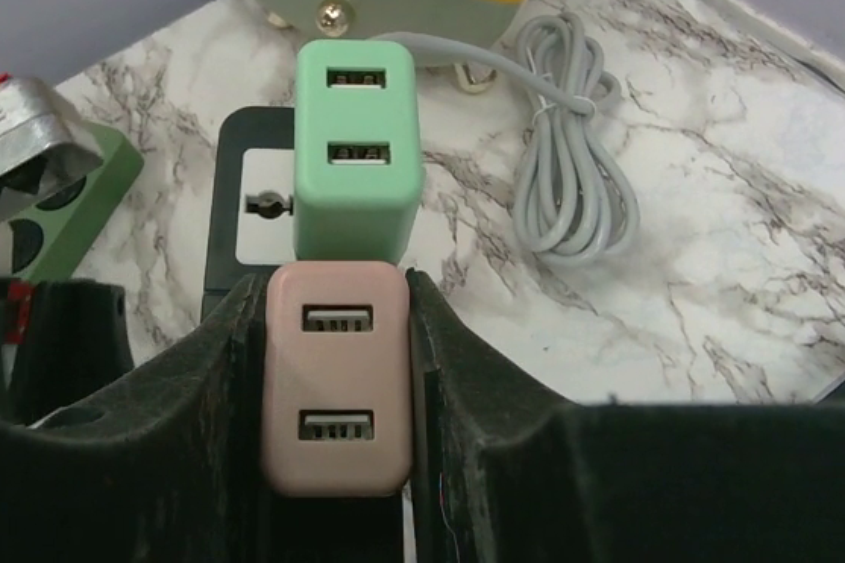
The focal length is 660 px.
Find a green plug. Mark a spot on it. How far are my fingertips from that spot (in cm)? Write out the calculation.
Where the fingertips would meet: pixel (340, 286), depth ≈ 14.9 cm
Green plug: pixel (357, 141), depth ≈ 12.7 cm
Ahead = object depth - fingertip depth = 12.7 - 14.9 = -2.2 cm
Right of the fingertips ≈ 0.4 cm
Down from the fingertips ≈ -3.1 cm
Distance = √(ahead² + right² + down²) = √((-2.2)² + 0.4² + (-3.1)²) = 3.8 cm
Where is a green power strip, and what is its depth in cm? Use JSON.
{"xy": [58, 228], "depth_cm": 38.5}
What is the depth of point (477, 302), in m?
0.347
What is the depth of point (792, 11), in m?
0.398
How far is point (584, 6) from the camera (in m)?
0.443
